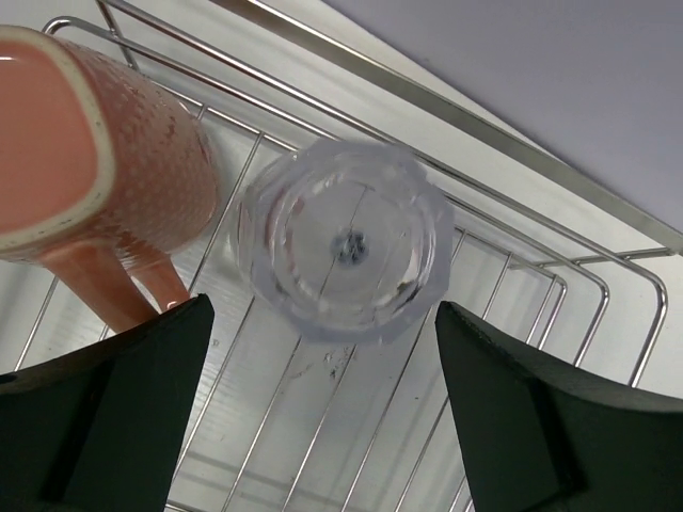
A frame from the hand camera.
Operator: Give me the signed offset of the terracotta mug from the camera along each of the axes x forward, y right, z up, in mm.
Robot: 103, -57, 19
